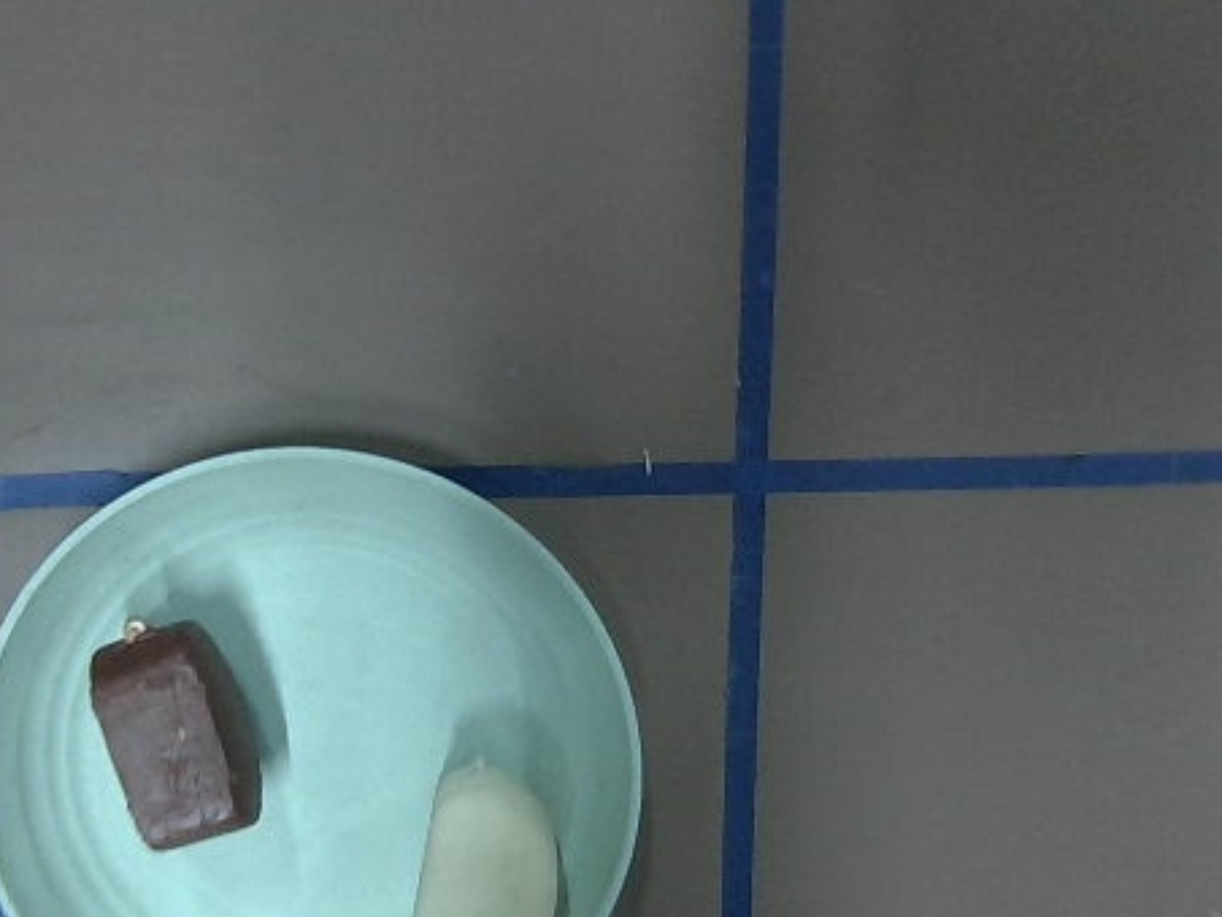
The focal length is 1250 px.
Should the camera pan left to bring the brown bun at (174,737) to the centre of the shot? Yes.
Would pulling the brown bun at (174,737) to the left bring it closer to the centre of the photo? No.
